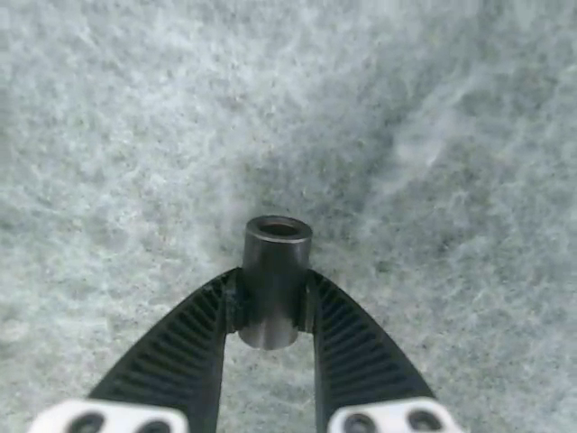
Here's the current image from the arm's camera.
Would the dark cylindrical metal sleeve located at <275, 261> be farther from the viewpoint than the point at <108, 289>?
Nope.

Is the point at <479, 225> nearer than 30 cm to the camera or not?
Yep.

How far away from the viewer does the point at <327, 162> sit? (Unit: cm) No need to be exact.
12 cm.

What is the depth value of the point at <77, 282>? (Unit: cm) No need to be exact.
13 cm.

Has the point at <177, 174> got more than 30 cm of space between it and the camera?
Nope.

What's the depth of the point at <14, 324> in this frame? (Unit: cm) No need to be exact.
14 cm.

